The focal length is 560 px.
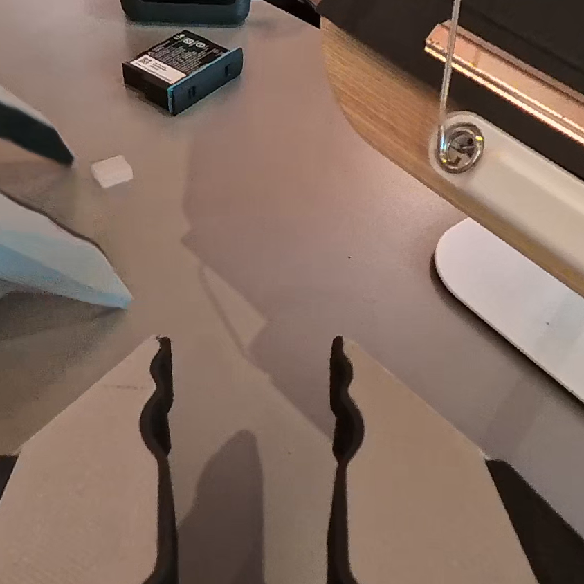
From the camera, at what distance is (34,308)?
211 mm

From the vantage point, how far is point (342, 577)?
2.67 inches

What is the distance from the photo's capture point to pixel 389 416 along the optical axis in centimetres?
10.2

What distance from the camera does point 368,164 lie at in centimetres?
30.0

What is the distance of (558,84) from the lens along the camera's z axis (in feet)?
0.50

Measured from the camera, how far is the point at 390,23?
17.4 centimetres

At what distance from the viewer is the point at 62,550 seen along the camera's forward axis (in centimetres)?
6.8

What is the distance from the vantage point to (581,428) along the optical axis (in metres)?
0.21
